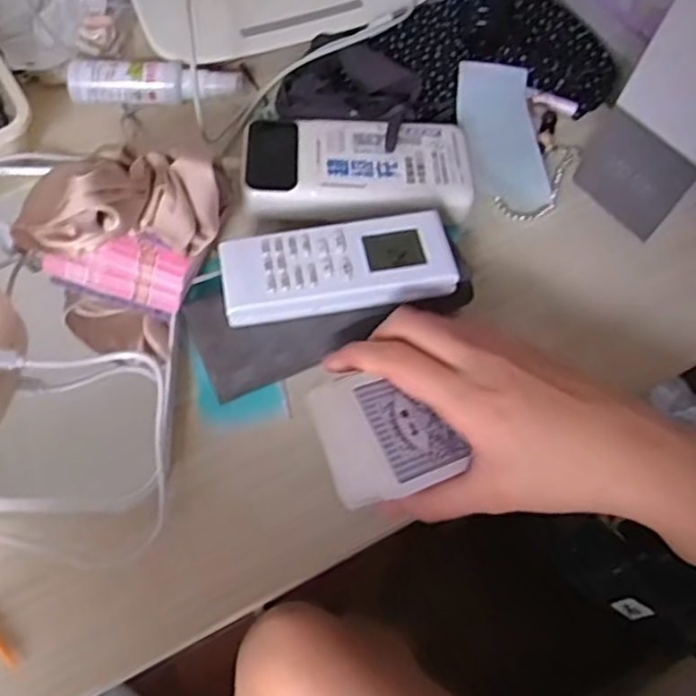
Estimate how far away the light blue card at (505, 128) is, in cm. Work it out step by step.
Edge pixels: (486, 62), (518, 213)
Actual span ≈ 10.3 cm
Span in the image = √((518 − 486)² + (213 − 62)²) = 154 px
Focal length ≈ 700 px
Distance from the camera = focal length × actual span ÷ span in the image = 700 × 10.3 ÷ 154 = 46.8 cm
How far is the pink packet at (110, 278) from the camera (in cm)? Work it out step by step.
Edge pixels: (44, 254), (184, 298)
Actual span ≈ 8.3 cm
Span in the image = √((184 − 44)² + (298 − 254)²) = 147 px
Distance from the camera = focal length × actual span ÷ span in the image = 700 × 8.3 ÷ 147 = 39.5 cm
